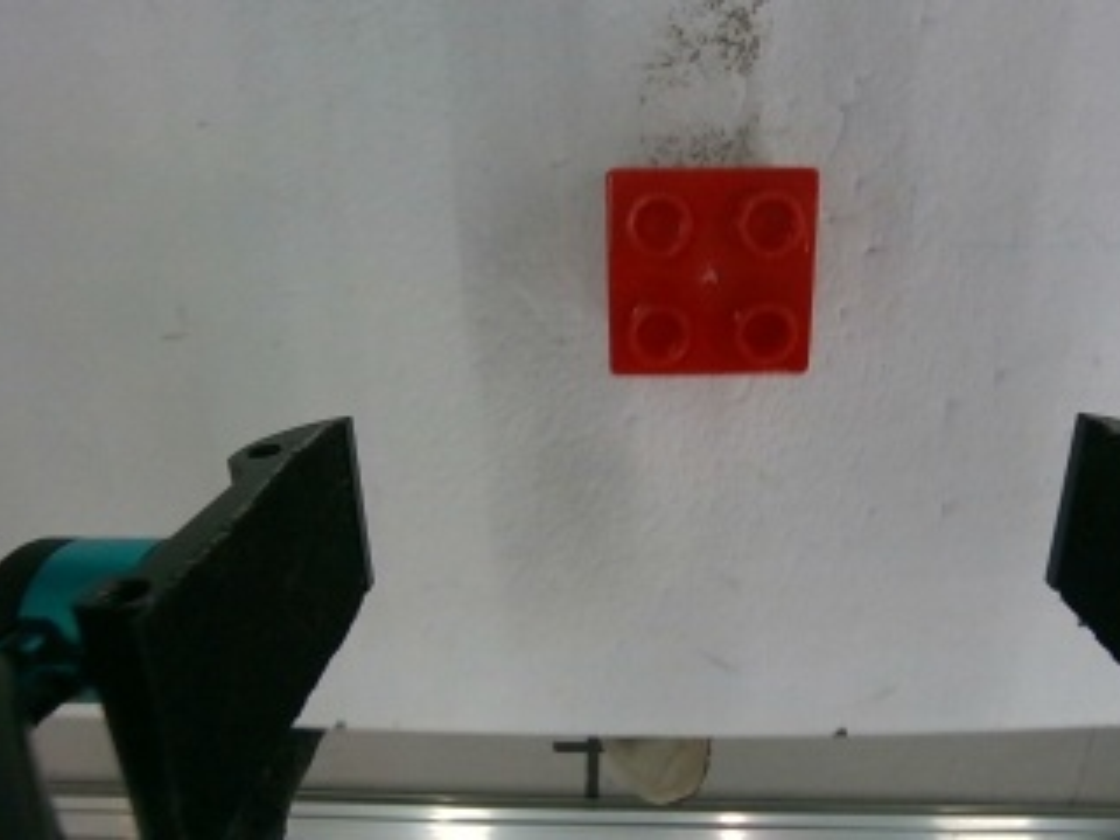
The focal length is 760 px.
I'd like the distance from the camera to the red four-stud building brick. (Unit: m)
Answer:
It's roughly 0.116 meters from the lens.
width of the red four-stud building brick in m?
Answer:
About 0.031 meters across.
